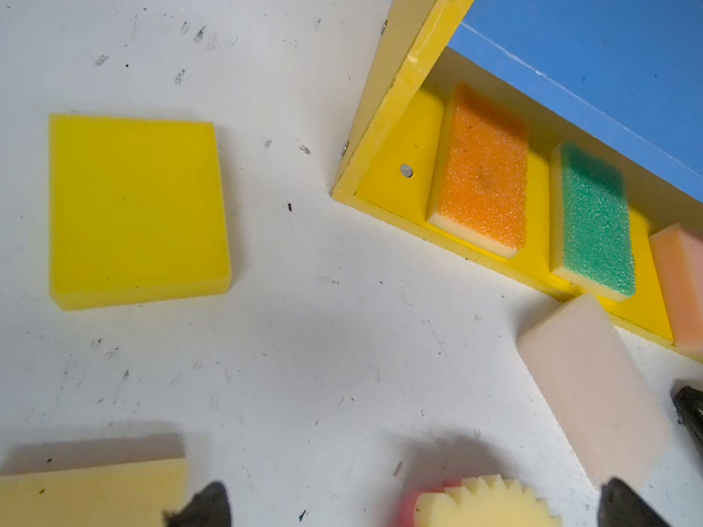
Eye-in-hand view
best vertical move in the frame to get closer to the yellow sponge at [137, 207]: up
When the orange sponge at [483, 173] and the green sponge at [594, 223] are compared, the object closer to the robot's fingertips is the orange sponge.
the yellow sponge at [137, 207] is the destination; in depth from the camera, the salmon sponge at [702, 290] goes closer
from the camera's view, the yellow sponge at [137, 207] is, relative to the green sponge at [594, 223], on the left.
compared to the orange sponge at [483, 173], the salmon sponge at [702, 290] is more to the right in this shot.
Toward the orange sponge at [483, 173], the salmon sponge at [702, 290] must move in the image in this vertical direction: up.
